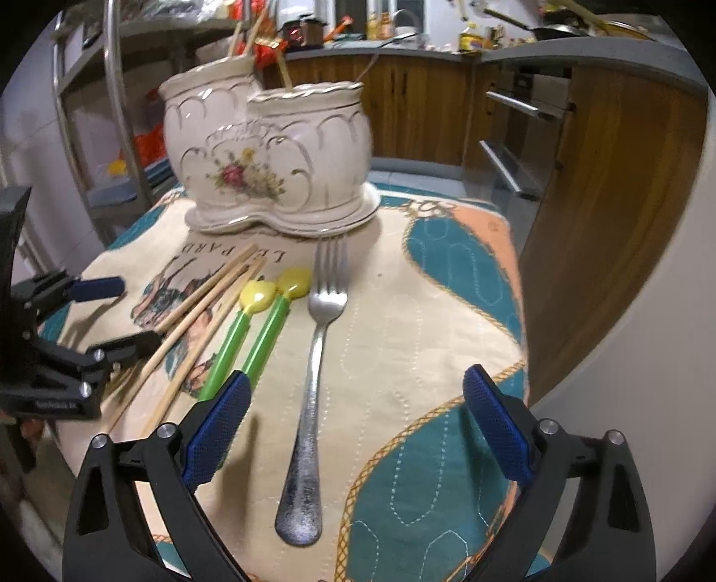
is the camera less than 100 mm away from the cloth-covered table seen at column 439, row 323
No.

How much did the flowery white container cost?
The photo can't tell its price.

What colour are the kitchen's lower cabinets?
Brown

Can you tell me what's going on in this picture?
A gripper is held over a cloth-covered surface in a kitchen, where utensils are laid out in front of a white, flower-decorated container.

